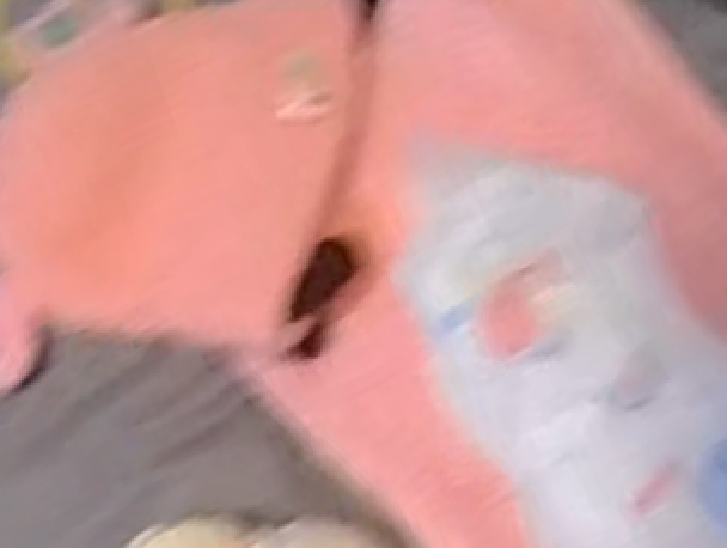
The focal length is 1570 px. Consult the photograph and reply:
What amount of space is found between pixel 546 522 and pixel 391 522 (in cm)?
6.1

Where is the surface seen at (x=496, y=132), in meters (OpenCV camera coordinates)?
(0.050, -0.054, 0.610)

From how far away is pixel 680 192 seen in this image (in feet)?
1.964

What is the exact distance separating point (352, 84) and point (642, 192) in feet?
0.389

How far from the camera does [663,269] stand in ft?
1.936

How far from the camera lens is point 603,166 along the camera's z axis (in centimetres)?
59.9

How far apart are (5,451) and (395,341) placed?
0.526 feet

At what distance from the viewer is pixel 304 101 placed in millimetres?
607

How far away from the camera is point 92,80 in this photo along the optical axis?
63.3 cm

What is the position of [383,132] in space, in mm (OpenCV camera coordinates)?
(8, -55, 618)

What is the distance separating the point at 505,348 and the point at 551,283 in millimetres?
29

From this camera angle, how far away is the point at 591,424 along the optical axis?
579 mm

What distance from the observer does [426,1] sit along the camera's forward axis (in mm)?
631

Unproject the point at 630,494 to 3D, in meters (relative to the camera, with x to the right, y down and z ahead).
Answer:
(0.094, 0.078, 0.579)

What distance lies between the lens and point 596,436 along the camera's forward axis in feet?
1.900

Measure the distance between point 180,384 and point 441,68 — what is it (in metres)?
0.163

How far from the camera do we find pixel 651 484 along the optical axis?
0.577m

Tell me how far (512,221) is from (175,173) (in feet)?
0.441
